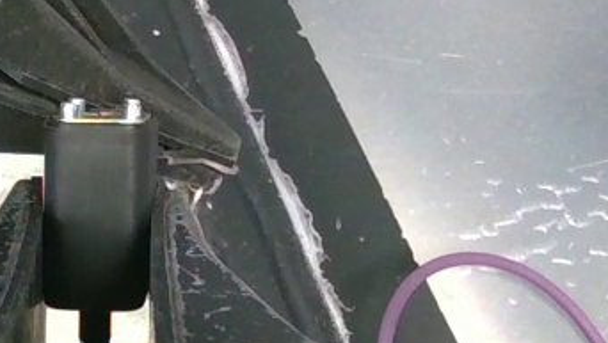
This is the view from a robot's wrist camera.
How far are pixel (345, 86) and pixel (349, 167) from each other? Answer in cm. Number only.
5.2

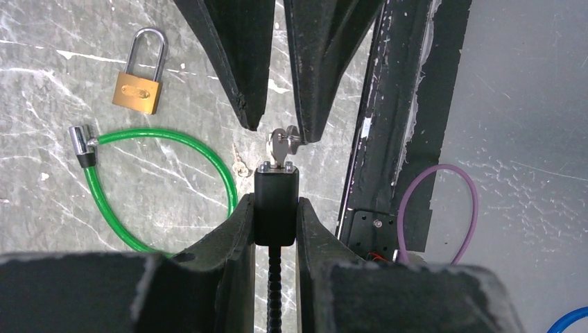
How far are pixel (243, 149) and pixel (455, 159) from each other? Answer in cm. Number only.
30.7

